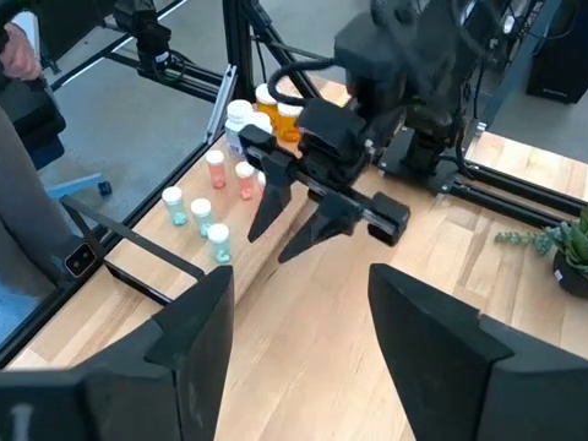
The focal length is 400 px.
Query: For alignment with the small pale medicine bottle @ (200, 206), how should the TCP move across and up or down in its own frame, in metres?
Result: left by 0.103 m, then down by 0.116 m
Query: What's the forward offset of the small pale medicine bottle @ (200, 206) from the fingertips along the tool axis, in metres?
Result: 0.409 m
